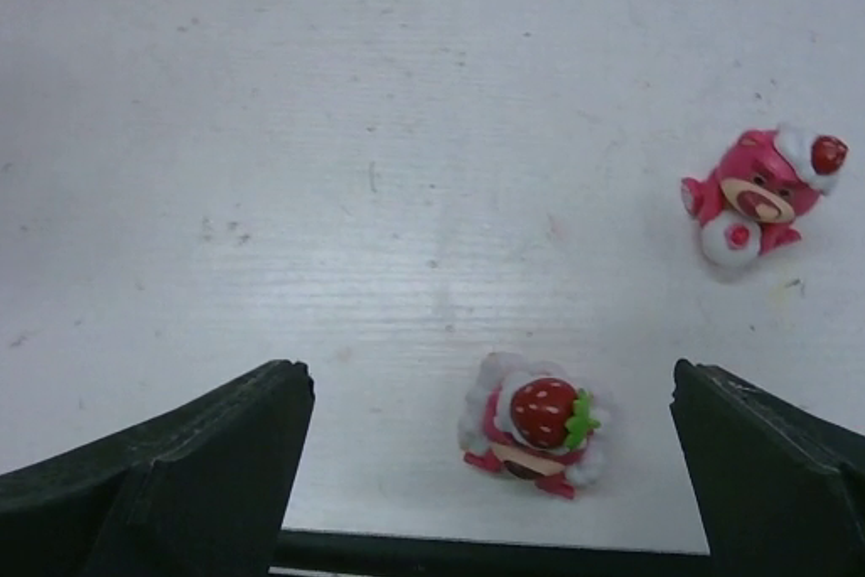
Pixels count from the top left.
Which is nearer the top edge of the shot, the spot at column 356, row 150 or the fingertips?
The spot at column 356, row 150 is closer to the top edge than the fingertips.
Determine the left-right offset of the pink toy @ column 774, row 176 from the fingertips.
Probably 9.7 centimetres right.
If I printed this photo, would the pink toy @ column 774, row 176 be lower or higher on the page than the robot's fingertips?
In the photo, the pink toy @ column 774, row 176 appears higher than the robot's fingertips.
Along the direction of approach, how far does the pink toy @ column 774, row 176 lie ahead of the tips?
I'd say 8.6 centimetres.
